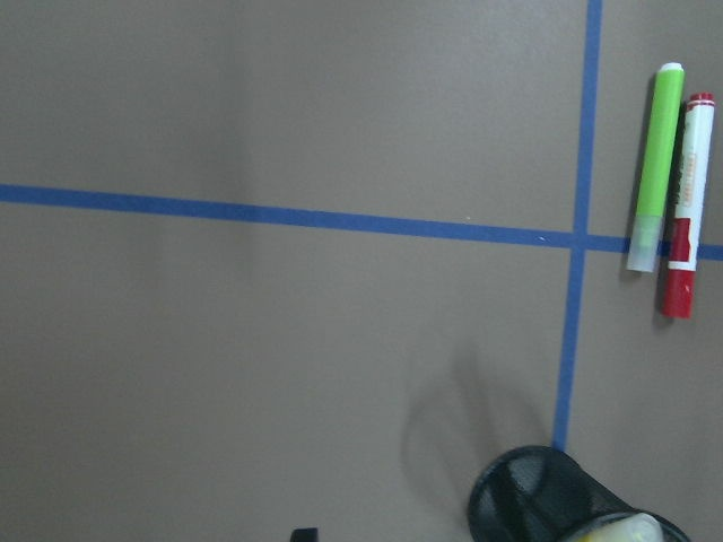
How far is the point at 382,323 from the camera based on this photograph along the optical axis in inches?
12.72

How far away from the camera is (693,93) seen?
1.130ft

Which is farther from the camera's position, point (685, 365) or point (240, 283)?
point (685, 365)

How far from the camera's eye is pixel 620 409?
344 millimetres

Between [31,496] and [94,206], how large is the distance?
17.2 cm

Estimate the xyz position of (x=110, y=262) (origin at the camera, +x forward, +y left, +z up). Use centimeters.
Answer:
(30.3, 14.5, 0.6)

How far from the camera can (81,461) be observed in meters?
0.304

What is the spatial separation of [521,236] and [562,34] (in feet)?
0.429

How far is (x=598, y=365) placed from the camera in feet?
1.118

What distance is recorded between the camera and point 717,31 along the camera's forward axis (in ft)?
1.132

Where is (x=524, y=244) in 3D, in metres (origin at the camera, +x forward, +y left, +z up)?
(0.333, -0.103, 0.018)

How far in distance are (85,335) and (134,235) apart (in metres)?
0.065

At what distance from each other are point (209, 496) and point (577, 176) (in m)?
0.302

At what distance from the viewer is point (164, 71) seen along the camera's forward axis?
304 millimetres

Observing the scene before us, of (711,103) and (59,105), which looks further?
(711,103)

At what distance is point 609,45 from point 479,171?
11.9 cm

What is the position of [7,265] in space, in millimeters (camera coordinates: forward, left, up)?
(296, 201, 4)

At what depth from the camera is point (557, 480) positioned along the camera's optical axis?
1.020 ft

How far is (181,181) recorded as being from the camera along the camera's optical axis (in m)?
0.307

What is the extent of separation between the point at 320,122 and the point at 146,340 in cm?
16.5

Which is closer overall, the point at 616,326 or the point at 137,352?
the point at 137,352
